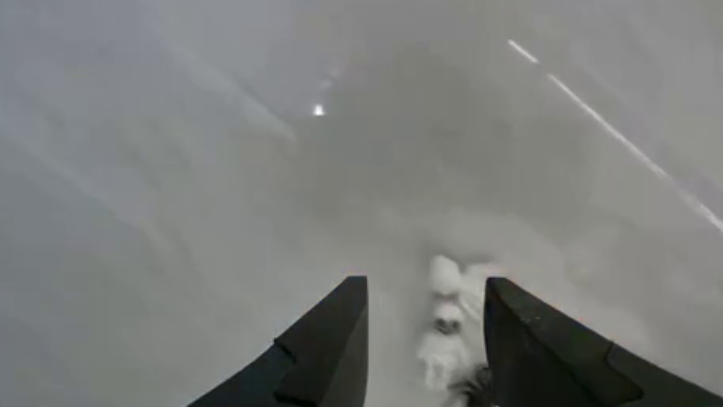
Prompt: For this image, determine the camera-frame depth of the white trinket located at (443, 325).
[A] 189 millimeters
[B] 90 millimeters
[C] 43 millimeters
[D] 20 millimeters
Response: A

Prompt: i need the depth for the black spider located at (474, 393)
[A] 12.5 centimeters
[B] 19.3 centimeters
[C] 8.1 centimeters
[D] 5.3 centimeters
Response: B

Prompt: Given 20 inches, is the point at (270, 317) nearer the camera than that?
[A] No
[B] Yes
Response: B

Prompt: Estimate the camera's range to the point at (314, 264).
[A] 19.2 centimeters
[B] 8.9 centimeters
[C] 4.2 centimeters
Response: A

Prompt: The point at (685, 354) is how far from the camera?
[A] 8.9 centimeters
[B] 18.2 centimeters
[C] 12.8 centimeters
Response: B

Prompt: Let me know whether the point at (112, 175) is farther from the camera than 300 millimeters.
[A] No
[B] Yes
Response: A

